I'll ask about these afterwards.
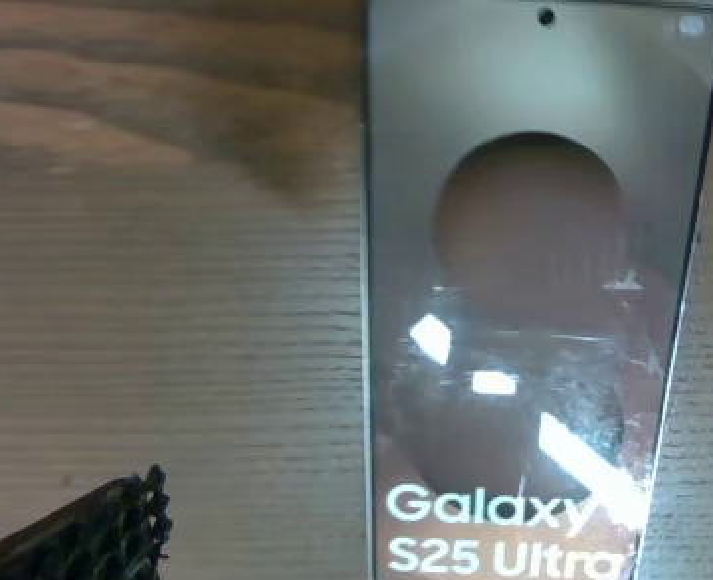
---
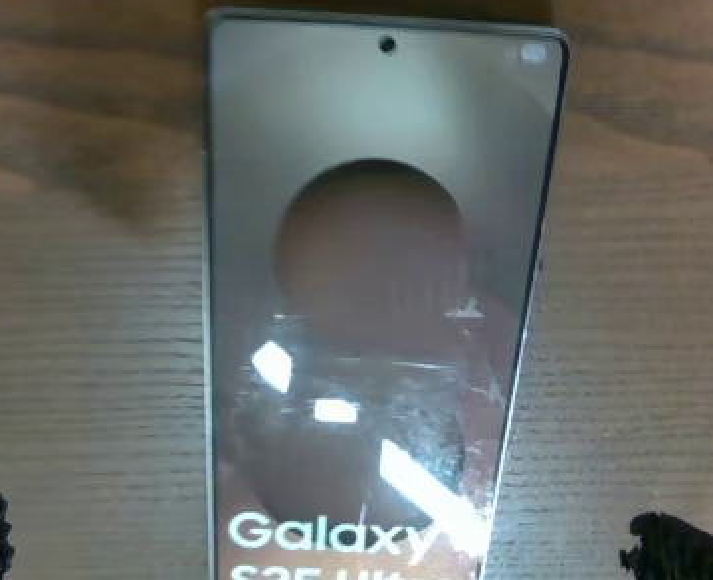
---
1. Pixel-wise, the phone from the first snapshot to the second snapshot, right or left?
Left
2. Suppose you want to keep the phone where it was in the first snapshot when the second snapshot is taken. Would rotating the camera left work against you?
No
